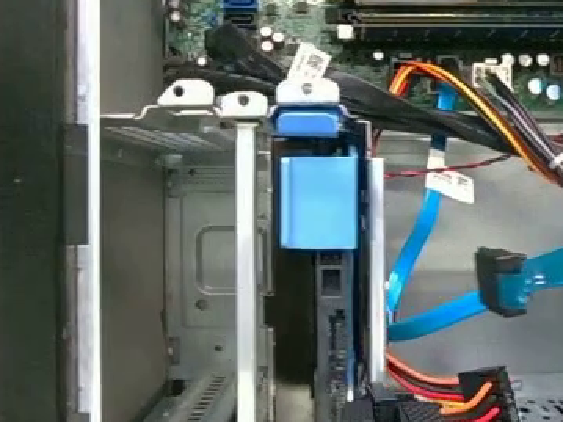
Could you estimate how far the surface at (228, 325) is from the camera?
33.9cm
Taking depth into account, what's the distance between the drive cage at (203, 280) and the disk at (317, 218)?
17.5cm
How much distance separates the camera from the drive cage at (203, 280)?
34.0cm
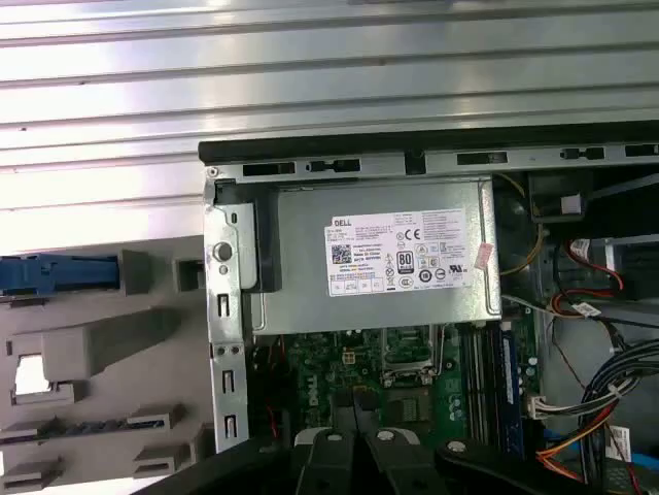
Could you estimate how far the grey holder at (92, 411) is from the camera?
36.2cm
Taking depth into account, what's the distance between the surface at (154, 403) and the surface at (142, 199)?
18.6cm
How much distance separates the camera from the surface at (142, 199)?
37.9cm
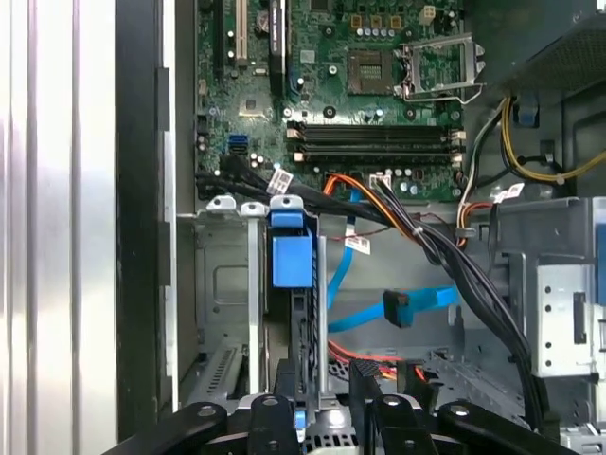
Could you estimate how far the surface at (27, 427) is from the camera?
34.7cm
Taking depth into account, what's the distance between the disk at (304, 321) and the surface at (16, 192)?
31.5cm
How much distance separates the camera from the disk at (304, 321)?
20.8cm
